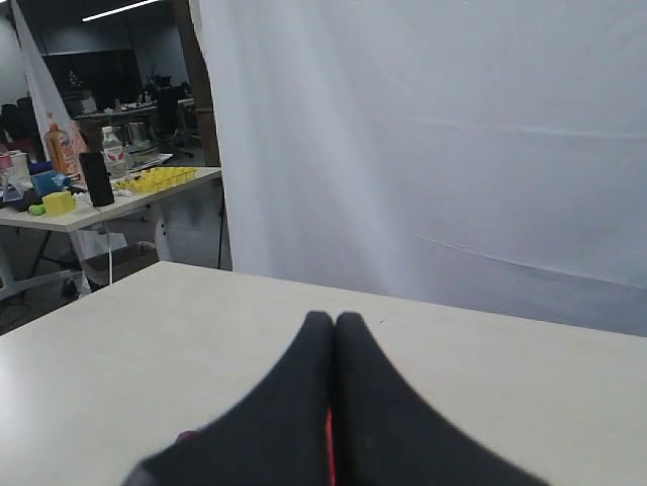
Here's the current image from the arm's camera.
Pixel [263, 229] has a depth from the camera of 47.9in.
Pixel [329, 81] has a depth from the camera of 40.9in.
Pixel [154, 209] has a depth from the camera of 72.8in.
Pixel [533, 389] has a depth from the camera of 21.2in.
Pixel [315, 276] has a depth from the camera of 47.1in.
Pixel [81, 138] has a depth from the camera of 76.3in.
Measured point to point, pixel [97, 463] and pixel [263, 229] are 29.4in apart.
